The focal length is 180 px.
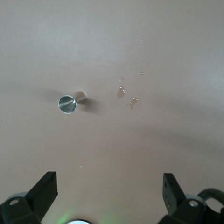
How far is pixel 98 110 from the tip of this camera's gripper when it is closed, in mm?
435

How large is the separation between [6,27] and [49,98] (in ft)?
0.801

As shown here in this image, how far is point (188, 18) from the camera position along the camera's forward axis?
1.647 ft

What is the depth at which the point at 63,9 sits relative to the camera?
21.01 inches

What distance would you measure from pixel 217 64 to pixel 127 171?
0.450 metres

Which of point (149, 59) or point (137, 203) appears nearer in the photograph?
point (149, 59)

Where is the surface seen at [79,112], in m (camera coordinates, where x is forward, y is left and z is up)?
(0.599, 0.105, -0.001)

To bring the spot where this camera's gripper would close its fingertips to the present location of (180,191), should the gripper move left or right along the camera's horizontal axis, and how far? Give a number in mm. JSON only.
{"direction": "right", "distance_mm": 47}

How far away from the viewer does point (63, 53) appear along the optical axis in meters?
0.562

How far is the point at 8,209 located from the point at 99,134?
50.8 cm

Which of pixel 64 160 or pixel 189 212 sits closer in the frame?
pixel 189 212

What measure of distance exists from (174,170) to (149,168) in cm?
8.6

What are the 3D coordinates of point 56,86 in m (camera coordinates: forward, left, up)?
(0.588, 0.176, 0.080)

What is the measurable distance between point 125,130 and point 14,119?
37.9 centimetres

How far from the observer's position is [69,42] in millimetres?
553

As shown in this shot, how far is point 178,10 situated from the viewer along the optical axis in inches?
19.69

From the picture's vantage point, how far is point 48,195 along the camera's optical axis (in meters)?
0.139

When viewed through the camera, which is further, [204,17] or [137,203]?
[137,203]

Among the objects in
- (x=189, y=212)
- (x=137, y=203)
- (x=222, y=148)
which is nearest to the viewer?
(x=189, y=212)

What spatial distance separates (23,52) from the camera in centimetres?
57.4

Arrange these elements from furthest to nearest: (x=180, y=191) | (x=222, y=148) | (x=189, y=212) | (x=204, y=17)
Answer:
(x=222, y=148)
(x=204, y=17)
(x=180, y=191)
(x=189, y=212)

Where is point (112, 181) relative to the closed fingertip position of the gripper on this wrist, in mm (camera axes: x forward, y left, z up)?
(481, -5, -186)

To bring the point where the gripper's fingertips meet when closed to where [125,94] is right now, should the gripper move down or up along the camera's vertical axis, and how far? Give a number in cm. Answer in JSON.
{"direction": "up", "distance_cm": 11.9}

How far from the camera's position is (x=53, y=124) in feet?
2.028

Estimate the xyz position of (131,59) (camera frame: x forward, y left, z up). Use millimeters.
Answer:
(544, -59, 159)

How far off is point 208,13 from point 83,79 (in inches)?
15.98

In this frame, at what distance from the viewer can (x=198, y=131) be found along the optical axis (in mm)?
571
